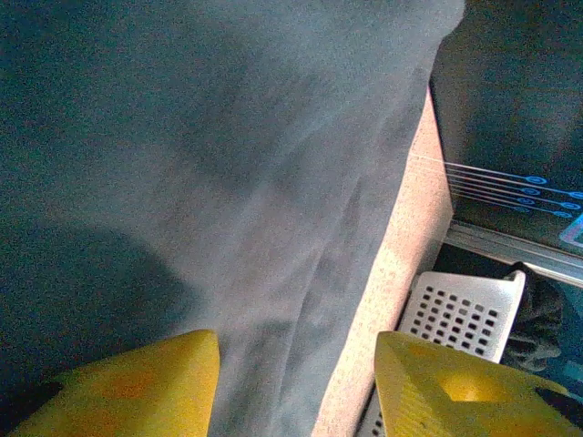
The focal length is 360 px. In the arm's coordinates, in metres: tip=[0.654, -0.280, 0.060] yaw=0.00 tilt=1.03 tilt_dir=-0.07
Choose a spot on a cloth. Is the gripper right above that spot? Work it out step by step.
Cloth: pixel (228, 137)
Where the gripper would land: (206, 302)
Error right in the picture ≈ 0.015 m
Error up in the picture ≈ 0.048 m
Picture right, in the arm's axes = (cos(yaw), sin(yaw)) = (cos(0.00), sin(0.00)) = (1.000, 0.000)
Picture up, in the arm's axes = (-sin(yaw), cos(yaw)) = (0.000, 1.000)
Move = error right × picture right + error up × picture up = 0.015 × (1.000, 0.000) + 0.048 × (0.000, 1.000) = (0.015, 0.048) m
Target = tip + move = (0.654, -0.280) + (0.015, 0.048) = (0.669, -0.232) m
Length of the move = √(0.015² + 0.048²) = 0.050 m
Lined up (within 0.02 m)? 0.050 ≥ 0.02, so no
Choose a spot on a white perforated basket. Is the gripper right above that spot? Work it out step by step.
White perforated basket: pixel (460, 309)
Where the gripper would land: (206, 302)
Error right in the picture ≈ 0.283 m
Error up in the picture ≈ -0.207 m
Picture right, in the arm's axes = (cos(yaw), sin(yaw)) = (cos(0.00), sin(0.00)) = (1.000, 0.000)
Picture up, in the arm's axes = (-sin(yaw), cos(yaw)) = (0.000, 1.000)
Move = error right × picture right + error up × picture up = 0.283 × (1.000, 0.000) + (-0.207) × (0.000, 1.000) = (0.283, -0.207) m
Target = tip + move = (0.654, -0.280) + (0.283, -0.207) = (0.937, -0.487) m
Length of the move = √(0.283² + (-0.207)²) = 0.351 m
Lined up (within 0.02 m)? 0.351 ≥ 0.02, so no
